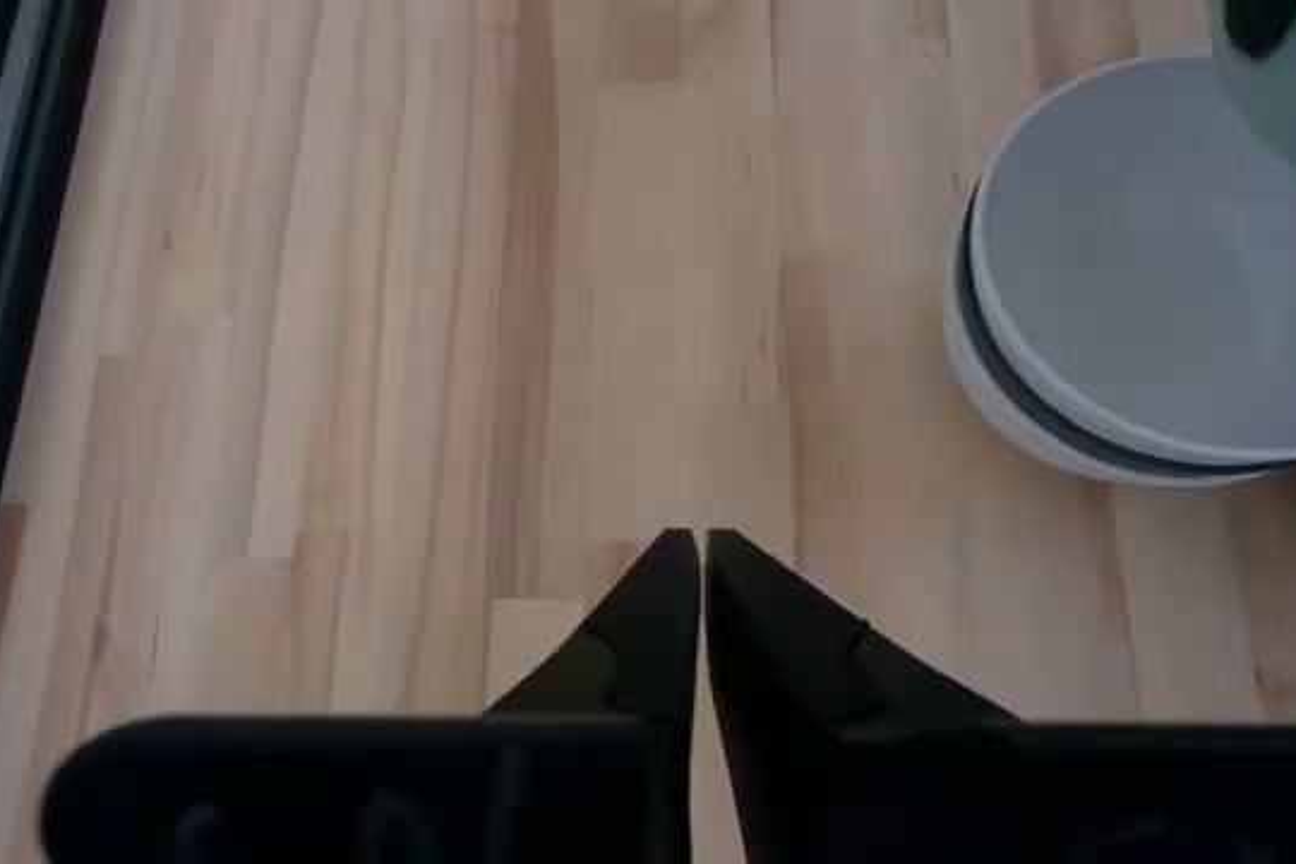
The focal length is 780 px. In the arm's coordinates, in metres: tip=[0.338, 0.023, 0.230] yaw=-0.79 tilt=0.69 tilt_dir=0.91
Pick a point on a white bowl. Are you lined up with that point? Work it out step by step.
White bowl: pixel (1189, 277)
Where the gripper would land, going straight down: (726, 663)
Offset right in the image ~ 0.179 m
Offset up in the image ~ 0.134 m
Image right, in the arm's axes = (cos(yaw), sin(yaw)) = (cos(-0.79), sin(-0.79)) = (0.704, -0.710)
Image up, in the arm's axes = (-sin(yaw), cos(yaw)) = (0.710, 0.704)
Move = offset right * image right + offset up * image up = 0.179 * (0.704, -0.710) + 0.134 * (0.710, 0.704) = (0.221, -0.033) m
New position = tip + move = (0.338, 0.023) + (0.221, -0.033) = (0.559, -0.010) m
Length of the move = sqrt(0.221**2 + (-0.033)**2) = 0.223 m
Lined up (within 0.02 m)? 0.223 >= 0.02, so no
